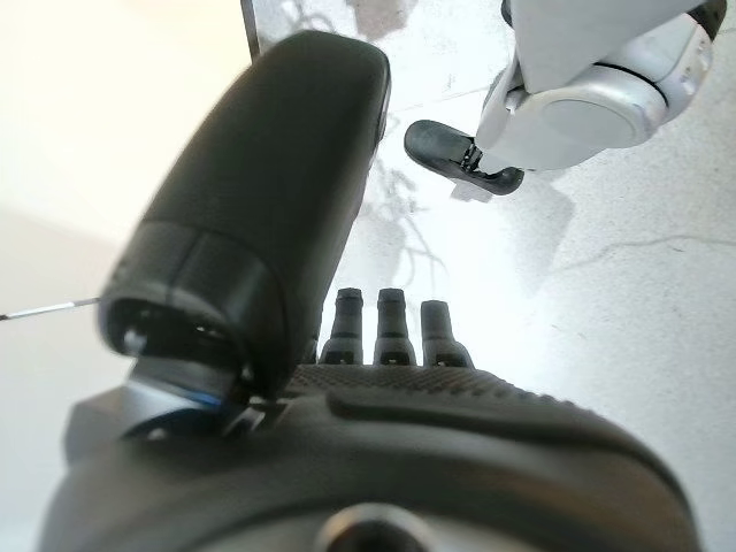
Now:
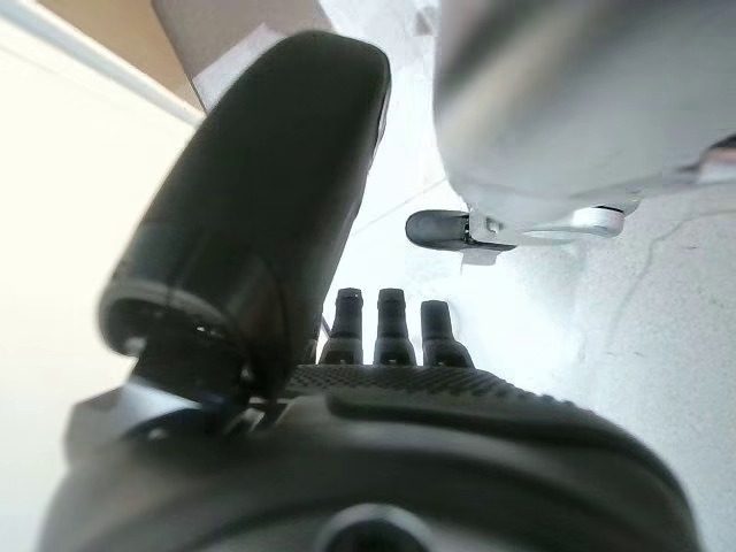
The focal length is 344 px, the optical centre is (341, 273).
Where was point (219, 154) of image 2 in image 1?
on the gripper
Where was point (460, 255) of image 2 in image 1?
[451, 186]
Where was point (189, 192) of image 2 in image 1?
on the gripper
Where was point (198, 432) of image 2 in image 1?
on the gripper
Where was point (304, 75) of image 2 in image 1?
on the gripper
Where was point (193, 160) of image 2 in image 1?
on the gripper
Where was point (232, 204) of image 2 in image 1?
on the gripper
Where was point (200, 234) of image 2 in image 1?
on the gripper
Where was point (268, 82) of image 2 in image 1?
on the gripper
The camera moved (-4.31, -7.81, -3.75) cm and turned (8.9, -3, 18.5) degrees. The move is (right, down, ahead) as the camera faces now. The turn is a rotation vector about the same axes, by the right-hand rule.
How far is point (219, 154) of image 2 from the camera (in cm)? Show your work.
In image 1: it moves with the camera, so can't triangulate
Depth ≈ 5.4 cm
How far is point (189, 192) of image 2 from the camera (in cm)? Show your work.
In image 1: it moves with the camera, so can't triangulate
Depth ≈ 5.1 cm
